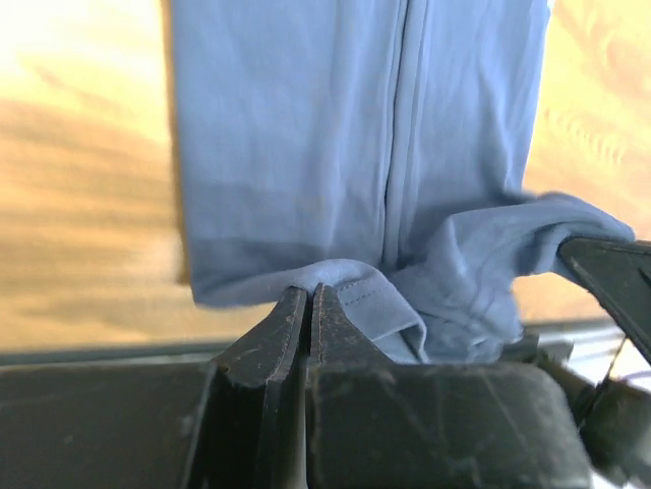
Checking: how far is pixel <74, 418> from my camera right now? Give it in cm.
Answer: 3.1 cm
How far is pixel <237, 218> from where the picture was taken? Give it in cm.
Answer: 19.4 cm
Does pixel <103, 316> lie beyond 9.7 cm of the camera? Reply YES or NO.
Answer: YES
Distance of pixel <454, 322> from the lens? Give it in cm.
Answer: 23.9 cm
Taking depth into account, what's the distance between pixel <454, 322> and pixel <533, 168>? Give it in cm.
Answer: 16.7 cm
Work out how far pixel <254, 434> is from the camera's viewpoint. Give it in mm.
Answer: 55 mm
